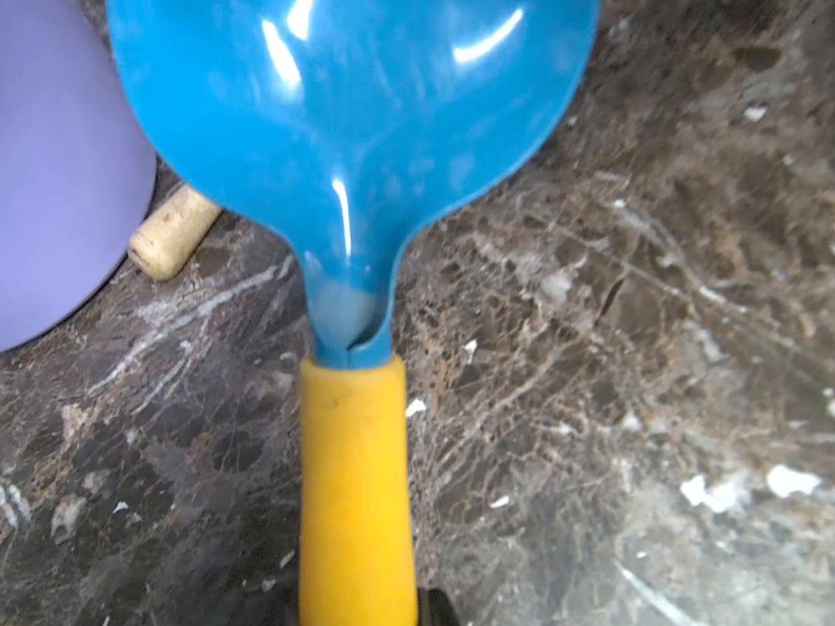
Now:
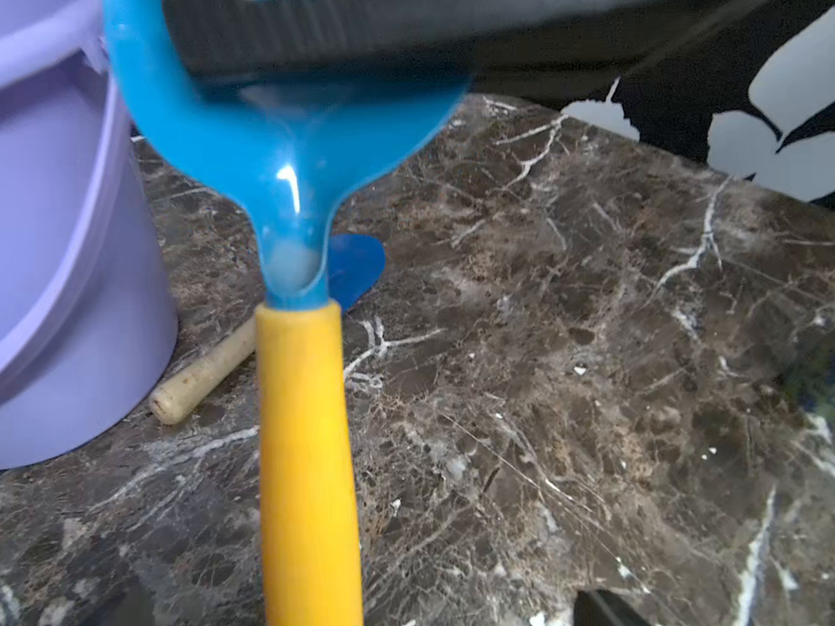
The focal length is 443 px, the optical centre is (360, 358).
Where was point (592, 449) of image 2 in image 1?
[779, 232]
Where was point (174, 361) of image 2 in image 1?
[158, 200]
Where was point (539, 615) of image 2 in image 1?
[695, 480]
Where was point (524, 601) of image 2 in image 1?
[671, 462]
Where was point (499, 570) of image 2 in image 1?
[631, 423]
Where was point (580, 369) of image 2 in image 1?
[756, 111]
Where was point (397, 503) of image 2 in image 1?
[472, 346]
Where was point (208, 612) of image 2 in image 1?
[237, 501]
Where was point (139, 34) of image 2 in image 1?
moved
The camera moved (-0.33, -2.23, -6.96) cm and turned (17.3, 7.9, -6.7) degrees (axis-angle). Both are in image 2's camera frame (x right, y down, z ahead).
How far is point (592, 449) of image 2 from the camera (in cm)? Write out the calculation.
Match in image 1: (779, 232)
Lens distortion: small
With the camera's turn undone = (779, 232) rotated by (-17.3, -7.9, 6.7) degrees = (672, 415)
Shift in x = 672 − 592 = 80 px
Pixels from centre = 672 − 360 = 312 px
Depth = (focal length × move right − pixels from centre × move ahead) ÷ shift = (443 × (-0.33) − 312 × (-6.96)) ÷ 80 = (-146.19 − (-2171.52)) ÷ 80 = 2025.33 ÷ 80 = 25.3 cm
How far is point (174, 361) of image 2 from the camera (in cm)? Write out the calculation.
Match in image 1: (158, 200)
Lens distortion: small, but non-square pixels can throw off triangulation
Estimated depth ≈ 28.8 cm
